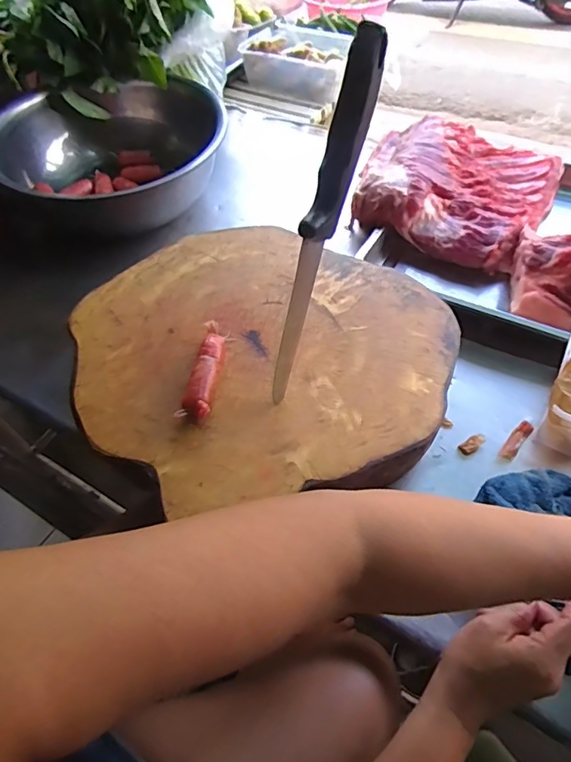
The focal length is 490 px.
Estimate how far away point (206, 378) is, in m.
0.504
